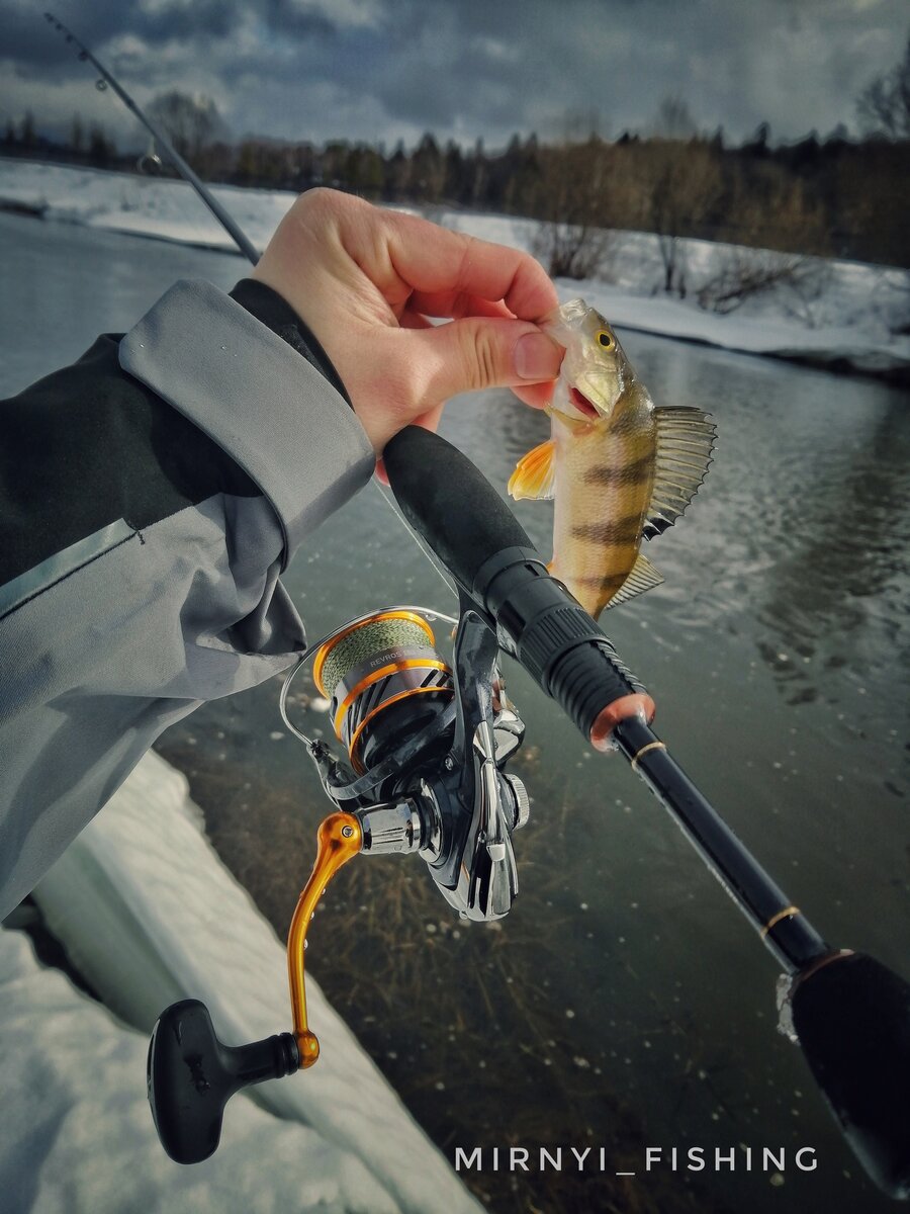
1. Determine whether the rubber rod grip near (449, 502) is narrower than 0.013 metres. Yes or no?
no
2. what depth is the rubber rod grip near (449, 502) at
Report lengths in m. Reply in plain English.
Somewhere near 0.33 metres.
